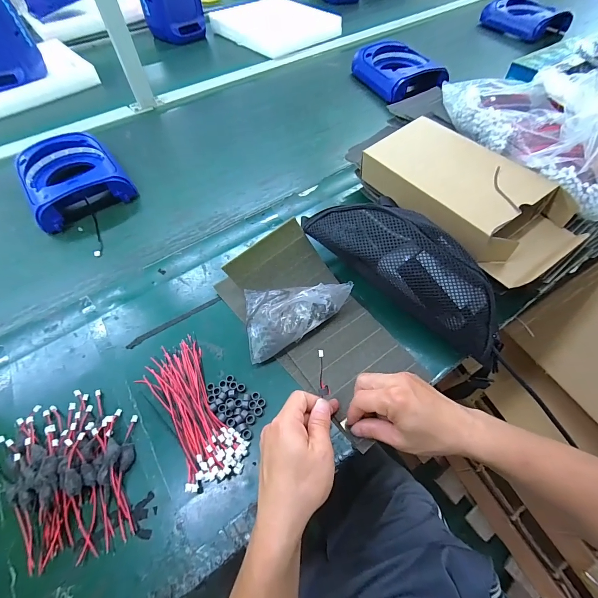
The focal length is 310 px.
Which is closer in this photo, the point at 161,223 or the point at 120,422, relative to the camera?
the point at 120,422

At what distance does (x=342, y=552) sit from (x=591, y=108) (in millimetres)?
617

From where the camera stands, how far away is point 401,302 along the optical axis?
0.43m

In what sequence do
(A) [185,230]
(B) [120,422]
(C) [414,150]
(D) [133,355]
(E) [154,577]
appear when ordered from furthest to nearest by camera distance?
(A) [185,230] > (C) [414,150] > (D) [133,355] > (B) [120,422] > (E) [154,577]

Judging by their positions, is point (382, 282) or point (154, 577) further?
point (382, 282)

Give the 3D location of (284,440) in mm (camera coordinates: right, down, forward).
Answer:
(-13, 124, 274)

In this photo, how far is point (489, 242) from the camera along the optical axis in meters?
0.38

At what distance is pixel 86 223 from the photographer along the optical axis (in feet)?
1.85

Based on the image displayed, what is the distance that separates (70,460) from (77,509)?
1.86 inches

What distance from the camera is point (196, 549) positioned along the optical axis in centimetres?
29.5

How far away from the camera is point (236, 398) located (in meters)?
0.37

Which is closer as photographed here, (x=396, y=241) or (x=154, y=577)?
(x=154, y=577)

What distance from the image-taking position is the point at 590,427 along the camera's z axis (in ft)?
2.15

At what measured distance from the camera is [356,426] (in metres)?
0.33

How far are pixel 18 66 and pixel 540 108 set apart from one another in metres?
1.10

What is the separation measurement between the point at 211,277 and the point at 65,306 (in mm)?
213

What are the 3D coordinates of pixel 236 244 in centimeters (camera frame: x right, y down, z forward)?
(-10.4, -9.1, 52.6)

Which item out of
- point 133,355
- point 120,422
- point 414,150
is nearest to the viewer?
point 120,422

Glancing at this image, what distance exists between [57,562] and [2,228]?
2.648 ft

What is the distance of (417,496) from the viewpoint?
1.498ft

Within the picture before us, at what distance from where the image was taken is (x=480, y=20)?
0.95 metres

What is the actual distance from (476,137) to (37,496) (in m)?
0.71

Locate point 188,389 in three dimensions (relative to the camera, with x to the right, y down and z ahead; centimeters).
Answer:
(-13.3, 10.9, 37.7)
